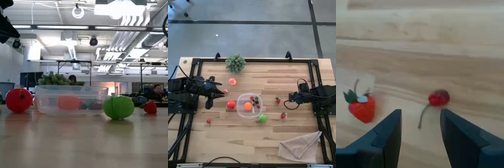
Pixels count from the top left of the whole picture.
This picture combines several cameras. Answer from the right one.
Are my fingertips within 4 cm of the cherry seen at (438, 98)?
[A] Yes [B] No
Answer: [B] No
